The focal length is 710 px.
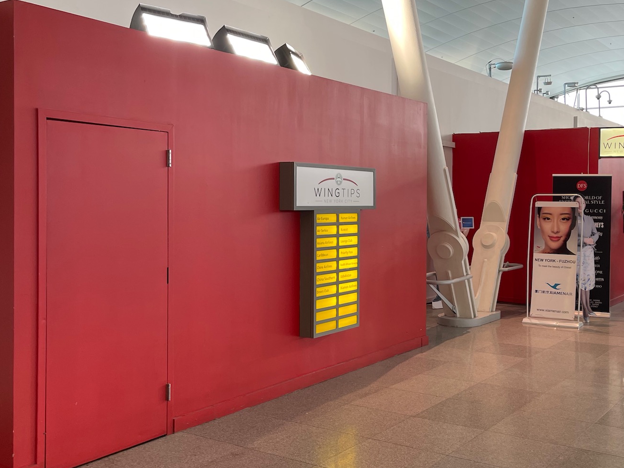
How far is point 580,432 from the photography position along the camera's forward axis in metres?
4.62

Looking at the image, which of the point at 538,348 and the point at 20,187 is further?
the point at 538,348

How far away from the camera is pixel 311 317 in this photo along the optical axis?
578cm

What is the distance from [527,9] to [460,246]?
373 centimetres

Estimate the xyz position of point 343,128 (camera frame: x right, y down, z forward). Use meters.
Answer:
(0.28, -0.95, 6.29)

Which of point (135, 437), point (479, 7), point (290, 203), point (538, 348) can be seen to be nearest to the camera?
point (135, 437)

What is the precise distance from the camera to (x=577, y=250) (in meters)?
8.47

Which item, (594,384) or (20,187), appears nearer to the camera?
(20,187)

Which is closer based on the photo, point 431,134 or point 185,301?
point 185,301

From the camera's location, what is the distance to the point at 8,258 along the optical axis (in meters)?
3.90

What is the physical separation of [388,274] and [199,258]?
2515 mm

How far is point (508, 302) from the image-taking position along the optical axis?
1082 centimetres

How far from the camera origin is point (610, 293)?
10.1 m

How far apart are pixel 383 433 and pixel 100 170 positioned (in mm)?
2458

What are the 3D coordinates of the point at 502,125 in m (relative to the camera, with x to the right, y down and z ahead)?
(2.65, -1.51, 9.58)

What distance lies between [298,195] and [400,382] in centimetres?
186

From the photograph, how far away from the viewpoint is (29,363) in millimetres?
3961

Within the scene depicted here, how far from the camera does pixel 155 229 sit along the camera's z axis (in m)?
4.63

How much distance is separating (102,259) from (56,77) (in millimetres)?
1073

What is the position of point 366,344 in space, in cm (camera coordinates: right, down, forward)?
(52, 104, 671)

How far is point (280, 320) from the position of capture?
5.70 metres

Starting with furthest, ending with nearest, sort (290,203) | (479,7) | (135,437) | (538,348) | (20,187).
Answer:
(479,7) → (538,348) → (290,203) → (135,437) → (20,187)

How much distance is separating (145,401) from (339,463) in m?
1.33
